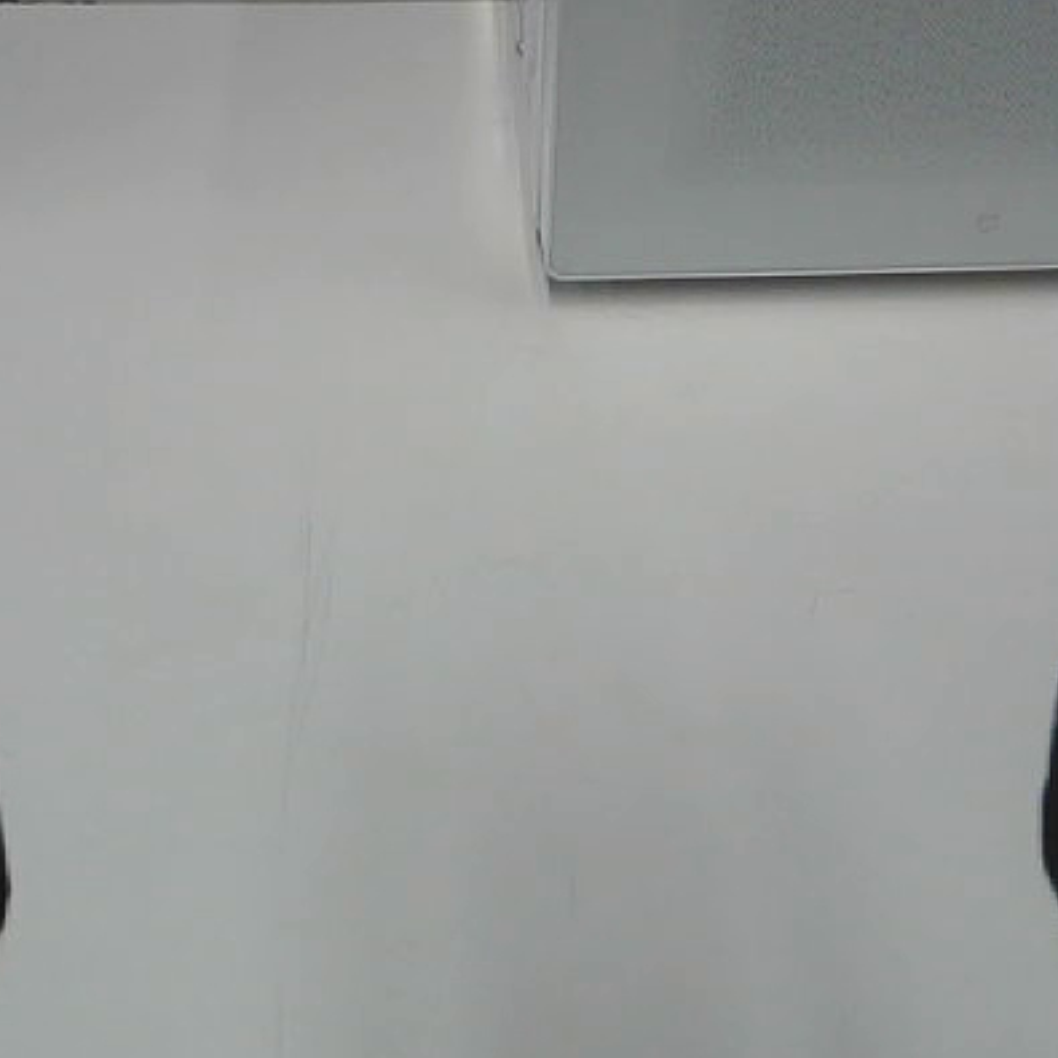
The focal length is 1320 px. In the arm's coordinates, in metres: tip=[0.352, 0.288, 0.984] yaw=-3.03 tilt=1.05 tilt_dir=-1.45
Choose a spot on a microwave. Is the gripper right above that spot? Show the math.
Microwave: pixel (799, 70)
Where the gripper would land: below the image
Offset right in the image ≈ 0.098 m
Offset up in the image ≈ 0.357 m
Image right, in the arm's axes = (cos(yaw), sin(yaw)) = (cos(-3.03), sin(-3.03)) = (-0.994, -0.111)
Image up, in the arm's axes = (-sin(yaw), cos(yaw)) = (0.111, -0.994)
Move = offset right × image right + offset up × image up = 0.098 × (-0.994, -0.111) + 0.357 × (0.111, -0.994) = (-0.058, -0.366) m
New position = tip + move = (0.352, 0.288) + (-0.058, -0.366) = (0.294, -0.078) m
Length of the move = √((-0.058)² + (-0.366)²) = 0.371 m
Lined up (within 0.02 m)? 0.371 ≥ 0.02, so no
